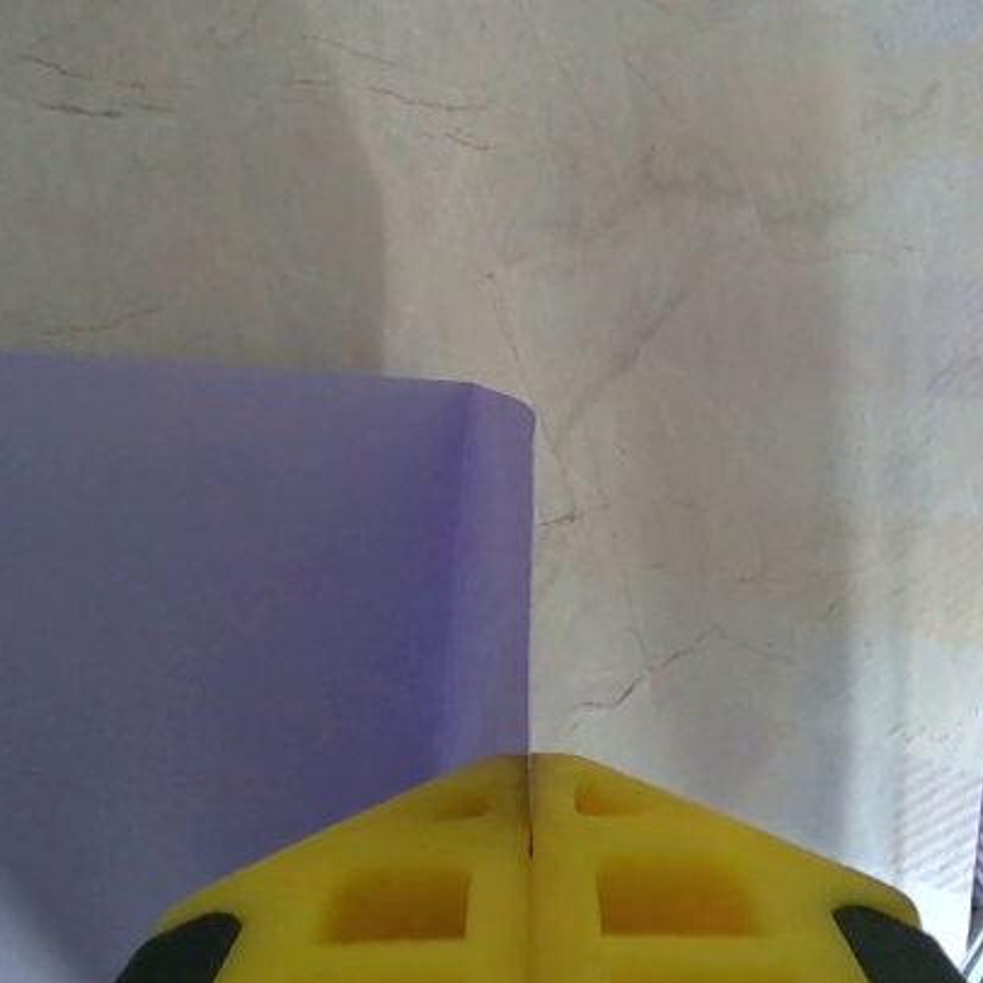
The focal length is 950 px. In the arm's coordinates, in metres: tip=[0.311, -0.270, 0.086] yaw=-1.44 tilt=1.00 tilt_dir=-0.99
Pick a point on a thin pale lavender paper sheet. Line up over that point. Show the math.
Thin pale lavender paper sheet: pixel (182, 613)
Going straight down, the gripper lands at: (162, 690)
Gap right in the image ≈ 0.003 m
Gap up in the image ≈ 0.011 m
Image right, in the arm's axes = (cos(yaw), sin(yaw)) = (cos(-1.44), sin(-1.44)) = (0.130, -0.991)
Image up, in the arm's axes = (-sin(yaw), cos(yaw)) = (0.991, 0.130)
Move = gap right * image right + gap up * image up = 0.003 * (0.130, -0.991) + 0.011 * (0.991, 0.130) = (0.011, -0.002) m
Target = tip + move = (0.311, -0.270) + (0.011, -0.002) = (0.322, -0.272) m
Distance to move = sqrt(0.011^2 + (-0.002)^2) = 0.011 m
Lined up to begin with (within 0.02 m)? 0.011 < 0.02, so yes
